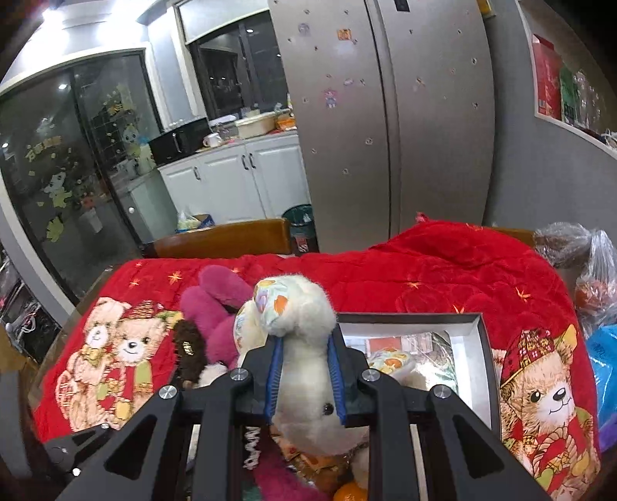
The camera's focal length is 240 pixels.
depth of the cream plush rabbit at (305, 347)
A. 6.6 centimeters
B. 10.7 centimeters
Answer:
B.
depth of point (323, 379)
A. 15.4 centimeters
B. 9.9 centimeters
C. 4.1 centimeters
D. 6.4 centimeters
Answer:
B.
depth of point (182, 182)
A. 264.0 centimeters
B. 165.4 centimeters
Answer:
B.
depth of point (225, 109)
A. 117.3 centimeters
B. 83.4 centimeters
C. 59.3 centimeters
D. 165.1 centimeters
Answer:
D.
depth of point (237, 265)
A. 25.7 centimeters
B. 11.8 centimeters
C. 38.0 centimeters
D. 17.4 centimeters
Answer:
C.
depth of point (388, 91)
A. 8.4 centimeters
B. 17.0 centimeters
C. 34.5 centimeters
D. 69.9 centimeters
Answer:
D.
